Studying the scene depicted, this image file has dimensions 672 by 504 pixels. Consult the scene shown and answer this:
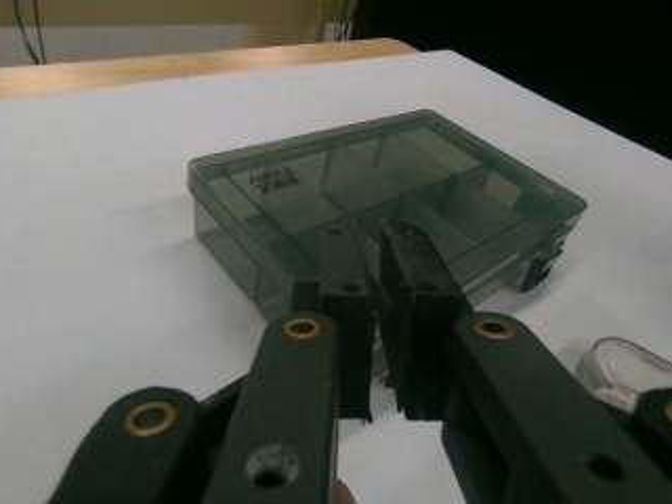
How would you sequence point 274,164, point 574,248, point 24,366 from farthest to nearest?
point 574,248 → point 274,164 → point 24,366

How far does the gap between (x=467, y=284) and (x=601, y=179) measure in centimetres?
29.6

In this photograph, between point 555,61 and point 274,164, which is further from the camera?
point 555,61

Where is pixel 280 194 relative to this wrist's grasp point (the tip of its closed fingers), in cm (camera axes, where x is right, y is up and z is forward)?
(-3.5, 3.1, 11.7)

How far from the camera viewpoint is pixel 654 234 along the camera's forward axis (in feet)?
1.202

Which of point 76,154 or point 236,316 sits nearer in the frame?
point 236,316

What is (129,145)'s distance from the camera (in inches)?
12.10

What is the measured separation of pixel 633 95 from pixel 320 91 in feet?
2.515

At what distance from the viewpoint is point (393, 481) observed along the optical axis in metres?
0.176

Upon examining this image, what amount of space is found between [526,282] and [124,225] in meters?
0.232

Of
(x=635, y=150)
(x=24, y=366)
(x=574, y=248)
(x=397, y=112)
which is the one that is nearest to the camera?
(x=24, y=366)

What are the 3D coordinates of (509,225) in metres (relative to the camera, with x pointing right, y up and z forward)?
(0.092, 0.014, 0.245)

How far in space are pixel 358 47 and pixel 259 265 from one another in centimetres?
52.3

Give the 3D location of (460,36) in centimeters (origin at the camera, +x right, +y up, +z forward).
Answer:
(32.7, 56.4, 120.0)

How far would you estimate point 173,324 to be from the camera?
20.8 centimetres

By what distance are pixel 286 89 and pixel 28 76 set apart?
22.7cm

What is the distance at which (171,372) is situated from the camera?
19.0cm

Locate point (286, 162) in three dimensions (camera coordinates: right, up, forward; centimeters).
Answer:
(-2.7, 4.9, 25.2)

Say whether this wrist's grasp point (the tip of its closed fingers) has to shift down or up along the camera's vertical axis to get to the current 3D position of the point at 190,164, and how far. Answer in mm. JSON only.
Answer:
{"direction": "up", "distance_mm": 46}

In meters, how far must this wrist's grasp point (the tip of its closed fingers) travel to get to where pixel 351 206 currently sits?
0.126

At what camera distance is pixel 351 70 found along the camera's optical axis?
1.649ft

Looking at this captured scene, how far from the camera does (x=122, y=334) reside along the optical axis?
19.9 cm

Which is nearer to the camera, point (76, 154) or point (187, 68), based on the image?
point (76, 154)

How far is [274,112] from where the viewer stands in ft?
1.280

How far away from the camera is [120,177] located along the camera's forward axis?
27.9cm

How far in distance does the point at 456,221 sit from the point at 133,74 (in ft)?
1.173

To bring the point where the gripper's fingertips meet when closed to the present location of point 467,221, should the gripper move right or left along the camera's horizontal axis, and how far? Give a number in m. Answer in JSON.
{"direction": "right", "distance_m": 0.064}
